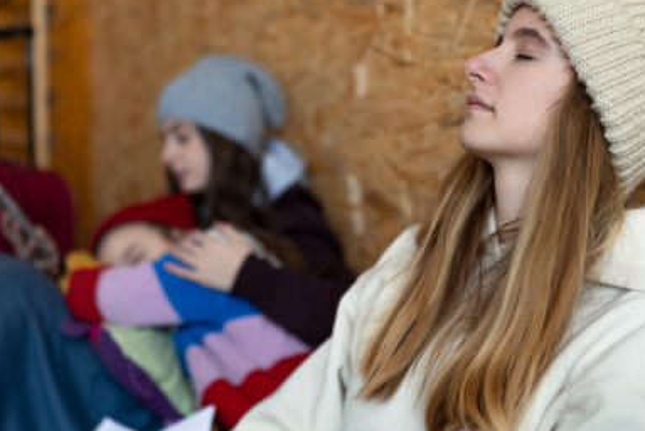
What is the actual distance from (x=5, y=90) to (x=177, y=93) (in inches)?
69.9

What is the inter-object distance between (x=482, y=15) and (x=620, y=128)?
1.78 ft

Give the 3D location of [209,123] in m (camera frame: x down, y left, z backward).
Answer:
(-0.21, 0.26, -1.81)

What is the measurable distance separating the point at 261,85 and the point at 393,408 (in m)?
1.05

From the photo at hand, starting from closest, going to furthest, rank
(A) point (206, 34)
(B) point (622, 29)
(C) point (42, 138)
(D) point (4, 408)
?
(B) point (622, 29), (D) point (4, 408), (A) point (206, 34), (C) point (42, 138)

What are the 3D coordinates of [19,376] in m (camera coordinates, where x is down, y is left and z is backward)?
(0.30, 0.57, -1.45)

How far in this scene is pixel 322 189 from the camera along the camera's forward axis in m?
1.91

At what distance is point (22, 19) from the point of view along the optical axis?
306 cm

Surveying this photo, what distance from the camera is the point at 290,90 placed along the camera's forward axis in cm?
196

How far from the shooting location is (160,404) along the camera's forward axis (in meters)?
1.52

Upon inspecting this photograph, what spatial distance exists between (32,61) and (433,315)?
203cm

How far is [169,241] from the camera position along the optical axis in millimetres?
1759

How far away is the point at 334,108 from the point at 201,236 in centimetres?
46

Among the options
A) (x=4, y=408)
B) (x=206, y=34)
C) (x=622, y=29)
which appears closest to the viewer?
(x=622, y=29)

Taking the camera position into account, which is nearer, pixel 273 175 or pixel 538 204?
pixel 538 204

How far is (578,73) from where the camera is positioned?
0.92 metres

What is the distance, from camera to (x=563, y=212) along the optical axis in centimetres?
93

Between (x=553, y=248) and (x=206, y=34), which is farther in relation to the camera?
(x=206, y=34)

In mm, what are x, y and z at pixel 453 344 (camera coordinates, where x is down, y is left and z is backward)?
(157, -159, -984)

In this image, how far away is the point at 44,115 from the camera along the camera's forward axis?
9.31 feet

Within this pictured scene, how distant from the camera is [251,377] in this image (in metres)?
1.41

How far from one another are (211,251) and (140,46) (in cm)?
132
